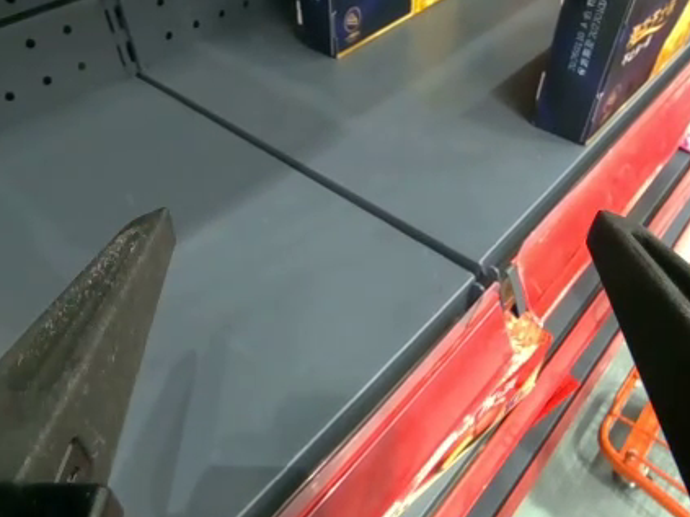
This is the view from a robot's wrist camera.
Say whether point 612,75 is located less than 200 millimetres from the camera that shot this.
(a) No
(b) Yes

(a) No

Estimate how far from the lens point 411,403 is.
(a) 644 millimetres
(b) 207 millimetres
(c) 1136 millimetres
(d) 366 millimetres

(b) 207 millimetres

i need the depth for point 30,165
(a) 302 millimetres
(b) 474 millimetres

(a) 302 millimetres

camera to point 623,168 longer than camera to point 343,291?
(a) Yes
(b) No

(a) Yes

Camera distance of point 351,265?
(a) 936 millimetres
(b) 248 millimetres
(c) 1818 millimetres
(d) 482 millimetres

(b) 248 millimetres

